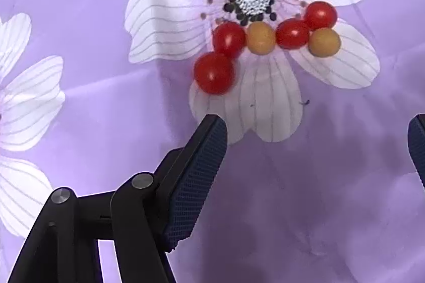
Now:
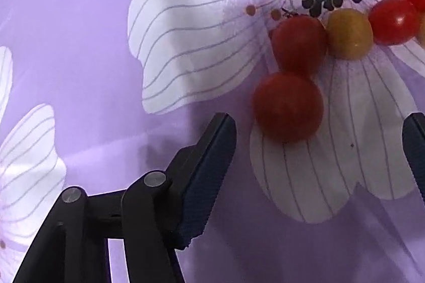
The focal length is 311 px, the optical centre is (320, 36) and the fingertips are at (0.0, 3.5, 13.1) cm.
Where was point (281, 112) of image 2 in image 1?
[210, 76]
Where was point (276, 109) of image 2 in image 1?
[207, 74]
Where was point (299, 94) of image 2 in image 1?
[223, 68]
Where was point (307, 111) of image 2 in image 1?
[226, 79]
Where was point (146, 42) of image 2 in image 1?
[137, 23]
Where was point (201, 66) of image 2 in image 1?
[168, 41]
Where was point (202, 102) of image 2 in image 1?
[166, 60]
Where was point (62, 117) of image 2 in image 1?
[68, 64]
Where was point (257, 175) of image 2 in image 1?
[192, 109]
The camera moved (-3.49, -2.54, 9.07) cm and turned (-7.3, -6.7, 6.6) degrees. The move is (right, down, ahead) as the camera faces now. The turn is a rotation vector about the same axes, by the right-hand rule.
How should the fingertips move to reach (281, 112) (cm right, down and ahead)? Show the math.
Match in image 1: (210, 76)
Lens distortion: small
With the camera's turn undone = (210, 76) rotated by (7.3, 6.7, -6.6) degrees = (253, 45)
Shift in y = 45 - 112 = -67 px
Pixels from centre = 45 - 36 = 9 px
Depth = (focal length * move down - pixels from centre * move ahead) / shift = (311 * (-2.54) - 9 * 9.07) / (-67) = (-789.94 - 81.63) / (-67) = -871.57 / (-67) = 13.0 cm
Right of the camera = (x - centre x) * depth / focal length = (281 - 320) * 13.0 / 311 = -1.6 cm
Down from the camera = (y - centre y) * depth / focal length = (112 - 36) * 13.0 / 311 = 3.2 cm
Offset = (right, down, depth) - fingertips = (-1.6, 3.2, 13.0) - (0.0, 3.5, 13.1) = (-1.6, -0.3, -0.1) cm
Between the fingers? yes
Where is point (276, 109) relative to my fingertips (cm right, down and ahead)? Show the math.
Match in image 1: (207, 74)
Lens distortion: small
With the camera's turn undone = (207, 74) rotated by (7.3, 6.7, -6.6) degrees = (250, 44)
Shift in y = 44 - 109 = -65 px
Pixels from centre = 44 - 36 = 8 px
Depth = (focal length * move down - pixels from centre * move ahead) / shift = (311 * (-2.54) - 8 * 9.07) / (-65) = (-789.94 - 72.56) / (-65) = -862.5 / (-65) = 13.3 cm
Right of the camera = (x - centre x) * depth / focal length = (276 - 320) * 13.3 / 311 = -1.9 cm
Down from the camera = (y - centre y) * depth / focal length = (109 - 36) * 13.3 / 311 = 3.1 cm
Offset = (right, down, depth) - fingertips = (-1.9, 3.1, 13.3) - (0.0, 3.5, 13.1) = (-1.9, -0.4, 0.2) cm
Between the fingers? yes
